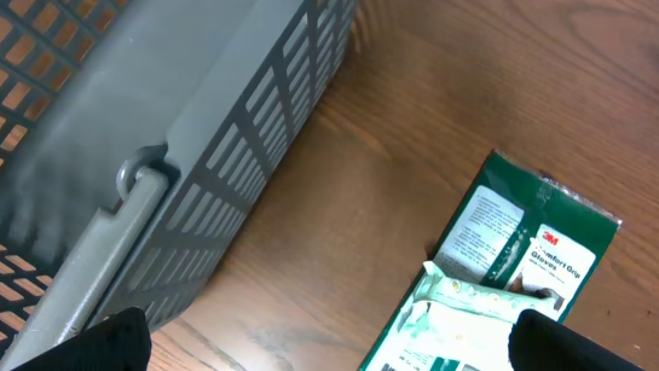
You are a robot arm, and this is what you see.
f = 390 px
- lens-to-point 81,184 distance: 393 millimeters
- lens-to-point 524,338 distance: 89 millimeters
- lens-to-point 219,219 distance: 268 millimeters
- lens-to-point 597,125 distance: 418 millimeters
- lens-to-point 537,296 distance: 368 millimeters
- lens-to-point 96,169 distance: 396 millimeters
